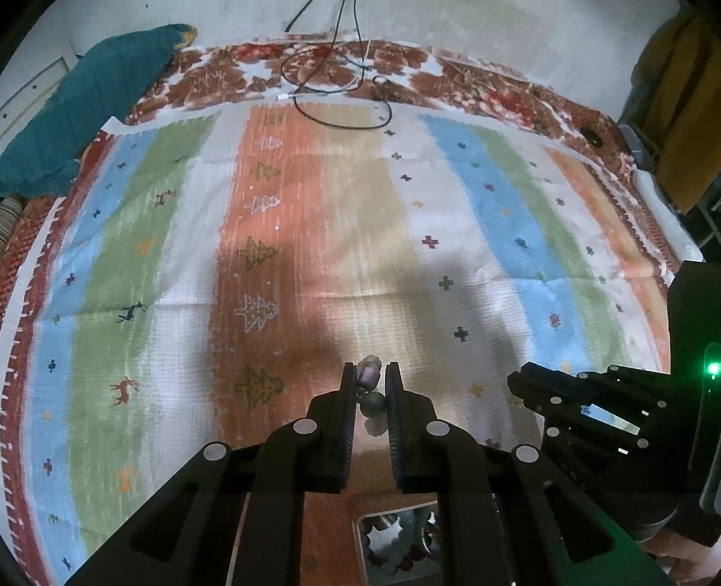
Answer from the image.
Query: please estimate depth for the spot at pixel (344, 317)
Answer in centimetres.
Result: ~26.2 centimetres.
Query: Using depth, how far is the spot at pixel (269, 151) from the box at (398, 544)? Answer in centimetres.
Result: ~47.1 centimetres.
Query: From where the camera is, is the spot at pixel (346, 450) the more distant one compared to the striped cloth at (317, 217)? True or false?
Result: False.
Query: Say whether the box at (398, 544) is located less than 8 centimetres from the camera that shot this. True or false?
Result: False.
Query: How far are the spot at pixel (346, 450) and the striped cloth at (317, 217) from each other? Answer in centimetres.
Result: ~27.9 centimetres.
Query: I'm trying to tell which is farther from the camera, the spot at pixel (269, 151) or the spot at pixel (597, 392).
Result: The spot at pixel (269, 151).
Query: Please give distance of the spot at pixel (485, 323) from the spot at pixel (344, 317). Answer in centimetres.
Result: ~14.3 centimetres.
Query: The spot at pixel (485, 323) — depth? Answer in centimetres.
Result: ~27.8 centimetres.
